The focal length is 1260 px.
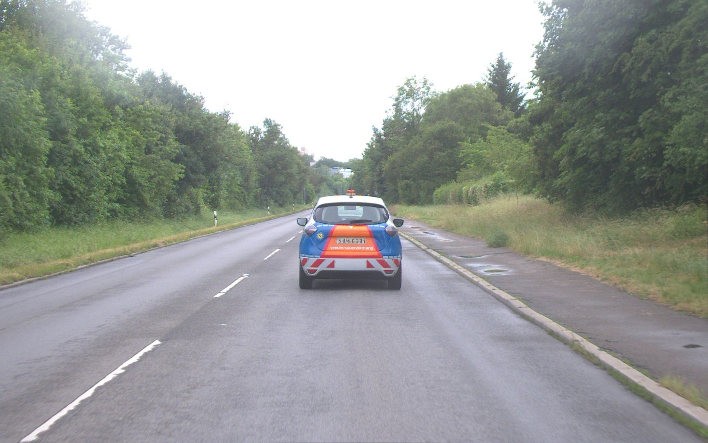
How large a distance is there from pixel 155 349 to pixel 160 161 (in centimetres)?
4997

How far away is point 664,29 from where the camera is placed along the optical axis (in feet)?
106

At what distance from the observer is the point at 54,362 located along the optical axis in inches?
466

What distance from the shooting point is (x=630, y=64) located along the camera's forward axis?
107 feet

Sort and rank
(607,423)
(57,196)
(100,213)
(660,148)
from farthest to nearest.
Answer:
(100,213), (57,196), (660,148), (607,423)

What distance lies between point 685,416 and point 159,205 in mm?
58342

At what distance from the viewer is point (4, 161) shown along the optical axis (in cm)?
3986

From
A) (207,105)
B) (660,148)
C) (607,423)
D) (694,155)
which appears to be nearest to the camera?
(607,423)

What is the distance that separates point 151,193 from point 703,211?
118 feet

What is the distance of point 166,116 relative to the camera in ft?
206

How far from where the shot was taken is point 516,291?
19.6 meters

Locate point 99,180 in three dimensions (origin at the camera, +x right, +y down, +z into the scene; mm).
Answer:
(-10197, -1470, 51169)

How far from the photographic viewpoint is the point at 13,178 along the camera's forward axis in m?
38.7

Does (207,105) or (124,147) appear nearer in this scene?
(124,147)

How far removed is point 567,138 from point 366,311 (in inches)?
1083

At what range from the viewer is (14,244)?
3734 centimetres

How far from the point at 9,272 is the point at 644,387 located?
1953 centimetres

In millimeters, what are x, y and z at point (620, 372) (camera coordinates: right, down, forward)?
(2335, 1341, 10978)

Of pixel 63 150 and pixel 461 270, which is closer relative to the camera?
pixel 461 270

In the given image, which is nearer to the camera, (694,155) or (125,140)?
(694,155)

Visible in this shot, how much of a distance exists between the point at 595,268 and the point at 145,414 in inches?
624

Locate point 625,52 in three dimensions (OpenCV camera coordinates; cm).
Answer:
(721, -431, 3329)

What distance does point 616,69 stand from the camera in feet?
111
